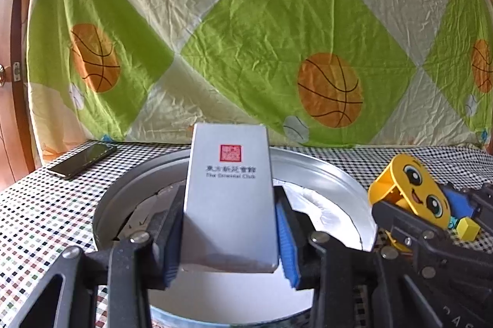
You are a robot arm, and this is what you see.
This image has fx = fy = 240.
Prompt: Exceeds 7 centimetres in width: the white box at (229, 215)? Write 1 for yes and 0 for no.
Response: 0

